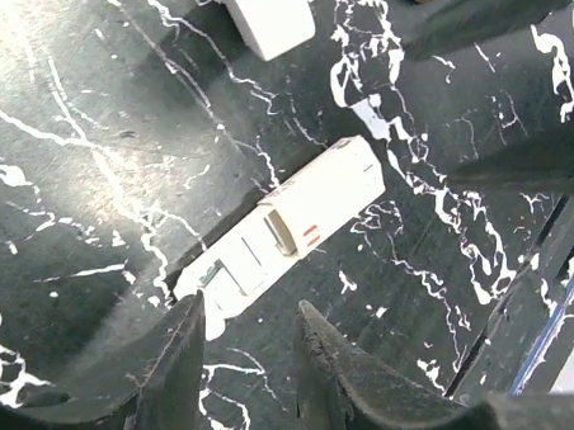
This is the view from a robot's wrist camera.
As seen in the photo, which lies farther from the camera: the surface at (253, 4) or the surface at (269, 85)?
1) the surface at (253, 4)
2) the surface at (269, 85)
2)
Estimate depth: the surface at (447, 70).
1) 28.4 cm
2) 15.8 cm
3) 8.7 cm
1)
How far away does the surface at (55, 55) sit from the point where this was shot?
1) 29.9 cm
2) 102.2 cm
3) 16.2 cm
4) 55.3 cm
3)
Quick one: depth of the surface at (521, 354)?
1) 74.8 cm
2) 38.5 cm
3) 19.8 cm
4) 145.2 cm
2)
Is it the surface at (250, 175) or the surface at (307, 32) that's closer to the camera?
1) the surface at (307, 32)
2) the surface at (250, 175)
1)
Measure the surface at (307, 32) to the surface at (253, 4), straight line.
1.7 cm
